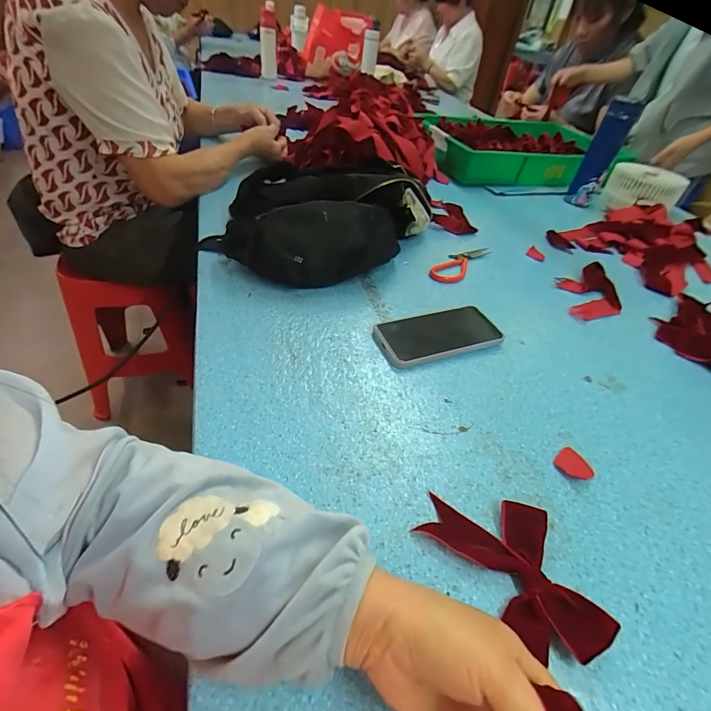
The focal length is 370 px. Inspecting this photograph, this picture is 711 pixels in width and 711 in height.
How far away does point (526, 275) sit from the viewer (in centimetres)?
64.6

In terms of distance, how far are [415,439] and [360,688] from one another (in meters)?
0.198

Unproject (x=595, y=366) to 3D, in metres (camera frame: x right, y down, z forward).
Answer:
(0.316, 0.014, 0.491)

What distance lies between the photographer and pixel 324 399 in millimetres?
405

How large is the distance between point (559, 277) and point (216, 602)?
2.188 ft

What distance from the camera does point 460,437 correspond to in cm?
38.7

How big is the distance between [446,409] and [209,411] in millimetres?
250

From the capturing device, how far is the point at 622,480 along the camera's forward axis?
0.370m

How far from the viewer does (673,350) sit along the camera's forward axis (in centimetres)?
52.9

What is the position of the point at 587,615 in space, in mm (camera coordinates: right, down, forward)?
(165, 185, 266)

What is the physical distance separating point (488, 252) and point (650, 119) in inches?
31.32

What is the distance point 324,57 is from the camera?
159.9cm

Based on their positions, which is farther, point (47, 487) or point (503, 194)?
point (503, 194)

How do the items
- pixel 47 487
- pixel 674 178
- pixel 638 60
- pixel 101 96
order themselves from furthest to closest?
pixel 638 60, pixel 674 178, pixel 101 96, pixel 47 487

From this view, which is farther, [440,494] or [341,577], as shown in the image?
[440,494]

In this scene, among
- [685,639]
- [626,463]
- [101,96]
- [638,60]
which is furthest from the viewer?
[638,60]

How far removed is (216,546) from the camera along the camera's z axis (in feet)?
0.725

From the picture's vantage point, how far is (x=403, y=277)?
0.602 meters

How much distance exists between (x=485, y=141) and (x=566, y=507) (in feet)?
3.372

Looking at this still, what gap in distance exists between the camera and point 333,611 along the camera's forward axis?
0.209 meters

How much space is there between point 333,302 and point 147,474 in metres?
0.340

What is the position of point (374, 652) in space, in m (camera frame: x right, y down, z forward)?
(0.011, 0.164, 0.207)
